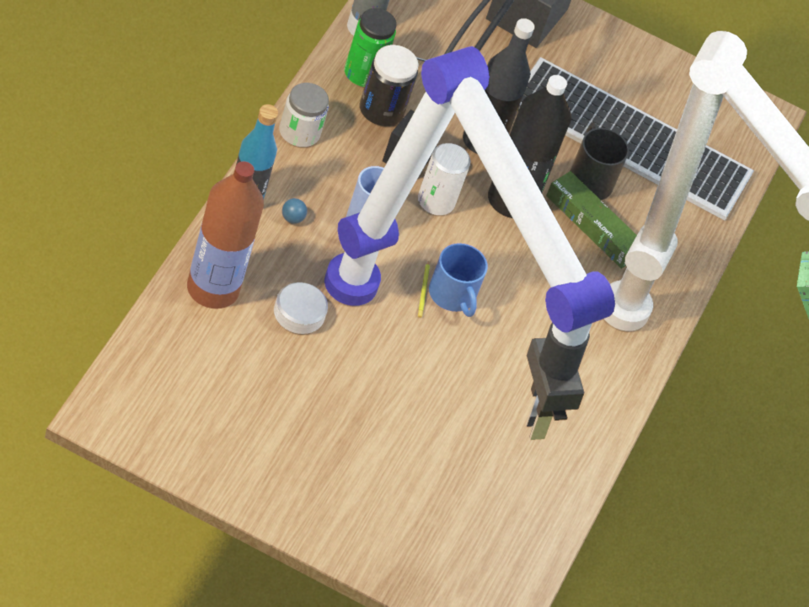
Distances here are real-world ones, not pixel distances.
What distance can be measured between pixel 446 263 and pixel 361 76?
1.368ft

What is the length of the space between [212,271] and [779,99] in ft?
3.995

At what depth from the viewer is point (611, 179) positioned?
15.962 feet

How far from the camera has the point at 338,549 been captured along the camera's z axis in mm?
4368

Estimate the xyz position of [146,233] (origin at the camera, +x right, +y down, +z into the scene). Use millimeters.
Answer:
(-511, -139, 5563)

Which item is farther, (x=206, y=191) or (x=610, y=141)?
(x=206, y=191)

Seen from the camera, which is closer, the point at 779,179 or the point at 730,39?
the point at 730,39

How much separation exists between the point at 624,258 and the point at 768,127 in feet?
1.939

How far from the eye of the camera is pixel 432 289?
4.688 metres

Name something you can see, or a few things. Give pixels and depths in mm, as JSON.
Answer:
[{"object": "jar", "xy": [304, 115], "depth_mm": 4765}, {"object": "box", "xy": [592, 217], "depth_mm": 4830}]

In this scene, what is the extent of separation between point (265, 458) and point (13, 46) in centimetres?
164.8

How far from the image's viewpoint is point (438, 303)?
4689 millimetres

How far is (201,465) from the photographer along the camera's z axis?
4.405 metres

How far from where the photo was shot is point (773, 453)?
18.273 ft

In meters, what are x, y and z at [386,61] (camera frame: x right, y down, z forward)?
(-0.031, -0.415, 4.814)

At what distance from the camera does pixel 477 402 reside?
459.2 centimetres

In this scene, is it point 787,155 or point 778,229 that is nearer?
point 787,155

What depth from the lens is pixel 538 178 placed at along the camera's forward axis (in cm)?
475.8
